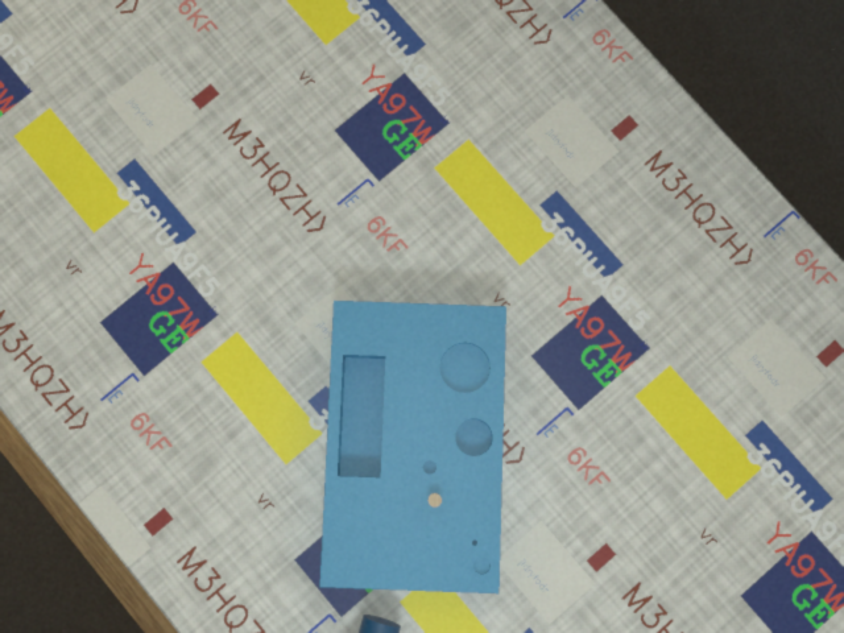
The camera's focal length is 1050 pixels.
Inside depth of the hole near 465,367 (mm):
6
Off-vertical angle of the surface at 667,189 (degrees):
90
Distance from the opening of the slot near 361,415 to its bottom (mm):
24
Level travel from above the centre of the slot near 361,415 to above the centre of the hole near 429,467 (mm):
65
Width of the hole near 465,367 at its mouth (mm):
39
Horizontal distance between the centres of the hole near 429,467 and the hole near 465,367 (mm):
80
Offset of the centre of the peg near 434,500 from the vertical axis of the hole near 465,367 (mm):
102
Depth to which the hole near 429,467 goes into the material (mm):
5
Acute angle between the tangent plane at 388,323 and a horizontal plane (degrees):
0
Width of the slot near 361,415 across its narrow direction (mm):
33
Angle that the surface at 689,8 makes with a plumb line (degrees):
0
